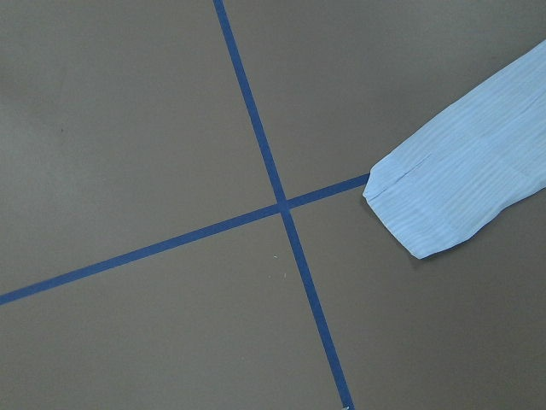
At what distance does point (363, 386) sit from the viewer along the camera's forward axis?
1.237 ft

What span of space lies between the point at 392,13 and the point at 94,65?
337 mm

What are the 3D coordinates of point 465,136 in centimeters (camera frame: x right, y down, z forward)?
(19.5, -7.2, 40.3)

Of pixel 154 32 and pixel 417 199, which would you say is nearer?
pixel 417 199

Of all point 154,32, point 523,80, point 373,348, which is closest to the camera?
point 373,348

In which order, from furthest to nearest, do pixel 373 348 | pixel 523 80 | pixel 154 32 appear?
pixel 154 32, pixel 523 80, pixel 373 348

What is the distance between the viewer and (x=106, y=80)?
1.463 ft

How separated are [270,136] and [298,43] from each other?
10.9 centimetres

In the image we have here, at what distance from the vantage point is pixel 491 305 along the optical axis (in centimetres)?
37.8

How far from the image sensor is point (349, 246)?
39.8cm

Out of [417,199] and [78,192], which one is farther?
[78,192]

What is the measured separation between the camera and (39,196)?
43.2cm

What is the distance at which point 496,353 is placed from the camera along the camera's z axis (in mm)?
372

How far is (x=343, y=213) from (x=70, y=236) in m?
0.289

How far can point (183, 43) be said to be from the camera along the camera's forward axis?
44.5 cm

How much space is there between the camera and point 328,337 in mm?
386

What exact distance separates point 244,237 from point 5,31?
14.87 inches

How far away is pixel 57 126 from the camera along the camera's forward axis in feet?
1.452

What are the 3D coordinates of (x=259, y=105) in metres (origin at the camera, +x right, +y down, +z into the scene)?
(-0.015, -0.110, 0.427)

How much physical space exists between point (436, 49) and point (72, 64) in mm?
404

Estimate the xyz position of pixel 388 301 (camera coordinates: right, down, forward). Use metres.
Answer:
(0.112, 0.092, 0.387)

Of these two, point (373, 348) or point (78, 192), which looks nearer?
point (373, 348)

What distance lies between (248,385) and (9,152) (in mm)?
363
